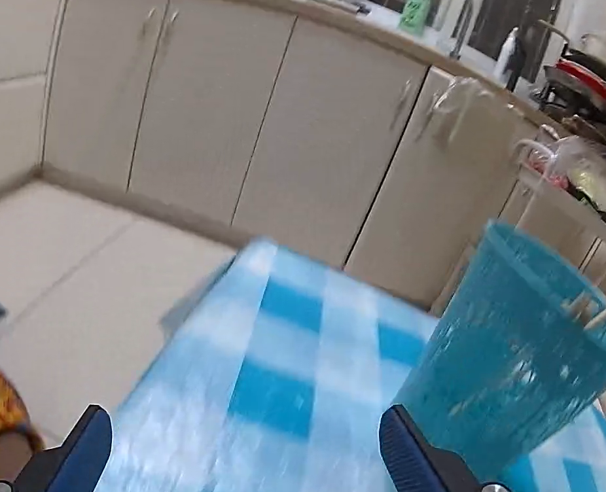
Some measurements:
Question: Along the viewing direction, how far away is the point at (207, 436)?
Answer: 8 in.

Question: Tell me which of the point at (269, 273) and the point at (114, 21) is more distant from the lens.
Answer: The point at (114, 21).

Question: does the point at (445, 82) sit closer to the lens than the point at (411, 323) does
True or false?
Answer: False.

Question: The point at (35, 255) is how far from the camera?
Answer: 36 in.

Question: Tell me the distance from the camera to the point at (52, 89).
Answer: 43 in.

Question: Find the distance between the point at (445, 82) and the point at (52, 89).
Answer: 47 in.

